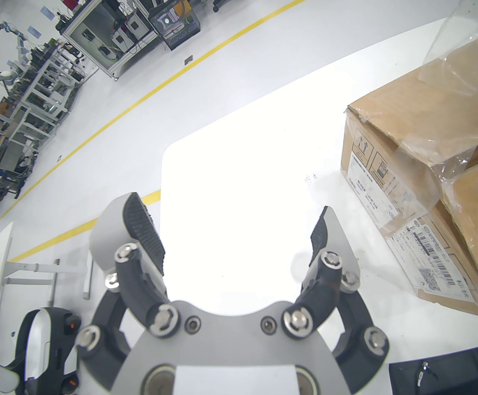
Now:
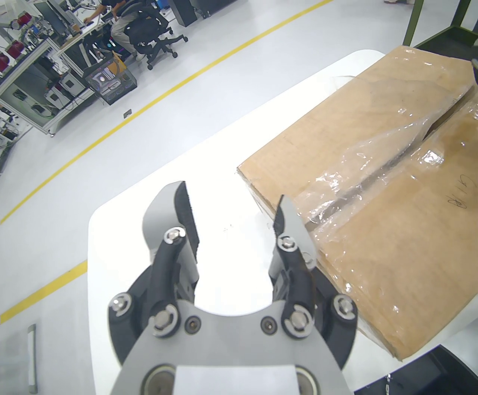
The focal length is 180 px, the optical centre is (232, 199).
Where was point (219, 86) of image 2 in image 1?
[292, 33]
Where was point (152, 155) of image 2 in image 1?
[210, 106]
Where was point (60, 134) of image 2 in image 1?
[123, 78]
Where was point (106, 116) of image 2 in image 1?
[167, 62]
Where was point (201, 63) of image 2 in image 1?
[274, 5]
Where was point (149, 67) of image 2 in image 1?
[215, 9]
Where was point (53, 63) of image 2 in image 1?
[120, 3]
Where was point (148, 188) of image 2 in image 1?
[222, 130]
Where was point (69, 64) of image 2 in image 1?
[135, 4]
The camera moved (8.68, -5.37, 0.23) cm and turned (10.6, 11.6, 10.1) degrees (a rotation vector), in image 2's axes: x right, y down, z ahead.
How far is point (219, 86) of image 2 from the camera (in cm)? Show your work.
Same point in image 1: (292, 33)
Lens distortion: too large to triangulate
Depth ~ 167.8 cm
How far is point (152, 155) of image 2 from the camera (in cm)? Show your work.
Same point in image 1: (210, 106)
Lens distortion: small
Without the rotation = (210, 106) rotated by (-10.6, -11.6, -10.1) degrees = (162, 149)
Disparity in x = 162 - 152 = 10 px
Pixels from centre = 162 - 232 = -70 px
Depth = (focal length * move right - pixels from centre * move ahead) / disparity = (180 * 8.68 - (-70) * 0.23) / 10 = (1562.4 - (-16.1)) / 10 = 1578.5 / 10 = 157.8 cm
